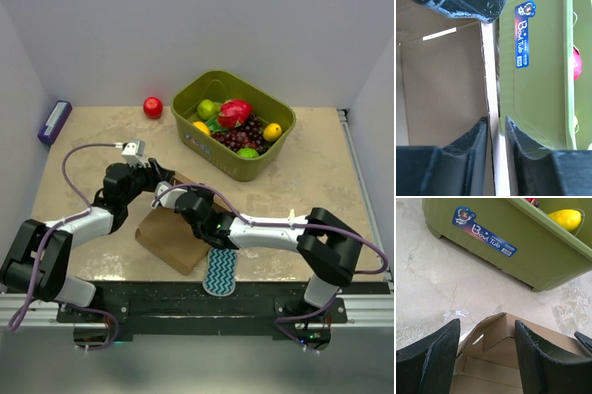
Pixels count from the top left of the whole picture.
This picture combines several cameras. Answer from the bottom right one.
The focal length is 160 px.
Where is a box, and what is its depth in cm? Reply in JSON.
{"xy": [497, 337], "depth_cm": 16.1}
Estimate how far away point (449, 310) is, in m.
0.274
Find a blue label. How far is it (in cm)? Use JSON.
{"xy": [485, 232], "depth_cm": 26.8}
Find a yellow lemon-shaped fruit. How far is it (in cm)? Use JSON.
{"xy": [566, 218], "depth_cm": 38.9}
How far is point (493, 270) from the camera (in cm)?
35.8
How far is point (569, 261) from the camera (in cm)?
26.9
